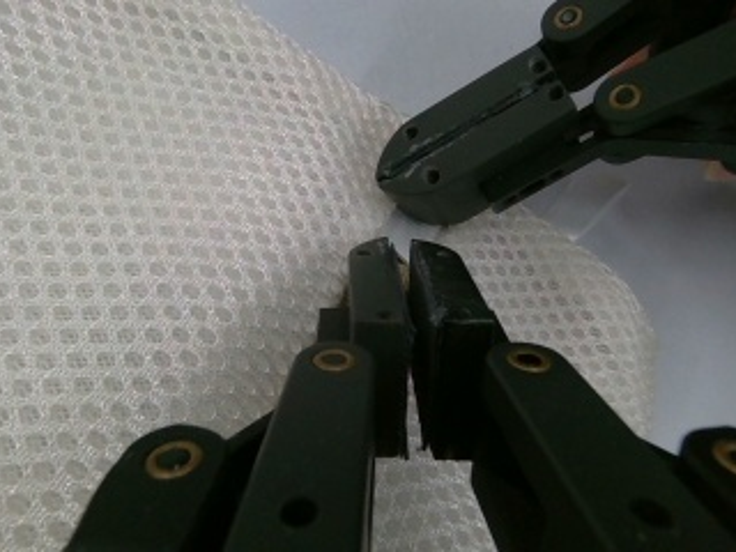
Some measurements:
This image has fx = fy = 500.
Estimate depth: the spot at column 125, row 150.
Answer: Approximately 10.2 cm.
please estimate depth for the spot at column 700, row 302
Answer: About 15.6 cm from the camera.
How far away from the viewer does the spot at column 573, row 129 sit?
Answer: Depth: 9.6 cm.
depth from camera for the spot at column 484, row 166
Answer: Somewhere near 10.0 cm.
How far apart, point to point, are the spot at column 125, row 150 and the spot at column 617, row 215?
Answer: Roughly 13.6 cm.
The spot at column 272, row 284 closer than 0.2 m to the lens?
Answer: yes
